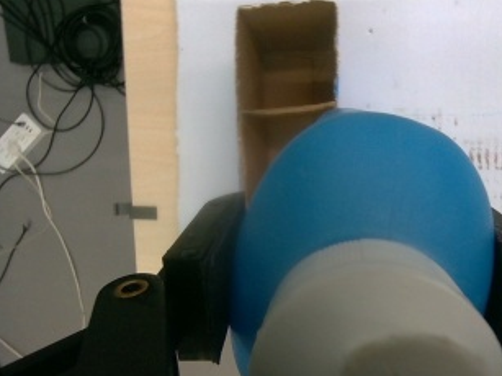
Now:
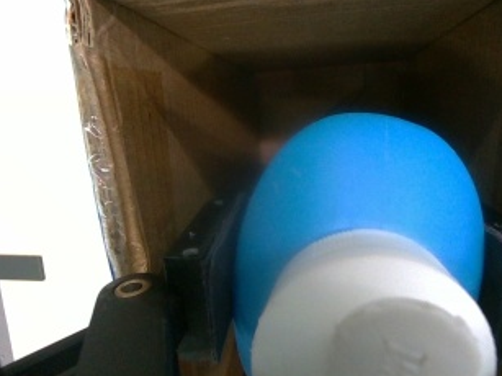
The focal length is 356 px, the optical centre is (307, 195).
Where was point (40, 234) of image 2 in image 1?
[157, 195]
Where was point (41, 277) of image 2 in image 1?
[156, 217]
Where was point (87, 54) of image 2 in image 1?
[239, 124]
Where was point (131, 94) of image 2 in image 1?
[243, 131]
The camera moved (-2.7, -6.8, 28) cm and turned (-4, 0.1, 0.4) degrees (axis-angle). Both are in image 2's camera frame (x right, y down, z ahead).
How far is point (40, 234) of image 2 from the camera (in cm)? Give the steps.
Same point in image 1: (157, 195)
Lens distortion: small
Corrected for the turn = (157, 195) rotated by (4, -0.1, -0.4) degrees = (156, 171)
Parallax in x = 156 − 40 = 116 px
Pixels from centre = 156 − 307 = -151 px
Depth = (focal length × move right − pixels from centre × move ahead) ÷ parallax = (356 × (-2.7) − (-151) × 28) ÷ 116 = (-961.2 − (-4228)) ÷ 116 = 3266.8 ÷ 116 = 28.2 cm
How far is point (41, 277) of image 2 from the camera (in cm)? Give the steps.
Same point in image 1: (156, 217)
Lens distortion: small
Corrected for the turn = (156, 217) rotated by (4, -0.1, -0.4) degrees = (156, 193)
Parallax in x = 156 − 41 = 115 px
Pixels from centre = 156 − 307 = -151 px
Depth = (focal length × move right − pixels from centre × move ahead) ÷ parallax = (356 × (-2.7) − (-151) × 28) ÷ 115 = (-961.2 − (-4228)) ÷ 115 = 3266.8 ÷ 115 = 28.4 cm
